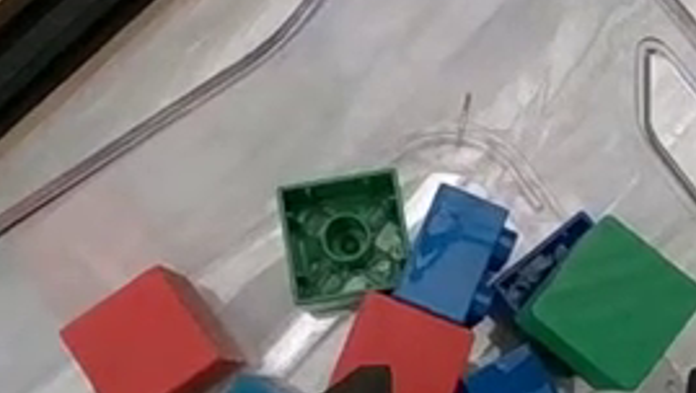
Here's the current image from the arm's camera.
What's the distance from my viewpoint to the surface at column 601, row 153, in millimetres? Leave out the unit.
251
What's the camera's distance to the surface at column 534, row 270, in millimetres? Leave out the unit.
208
Report the depth value at the surface at column 45, row 63. I need it in millimetres. Leave out the unit.
264
Estimate how far from the lens the surface at column 107, row 156 is. I need it in millimetres. Leave out the unit.
263
distance from camera to the surface at column 14, row 389, in millimetres? Leave out the unit.
250
Check whether the distance from the camera to the surface at column 166, row 14 is below 400 millimetres.
Yes
Estimate, in the real 3D scene, the distance from the surface at column 45, row 63 to the surface at column 107, row 156. I need it in millimetres. Leave out the unit.
33
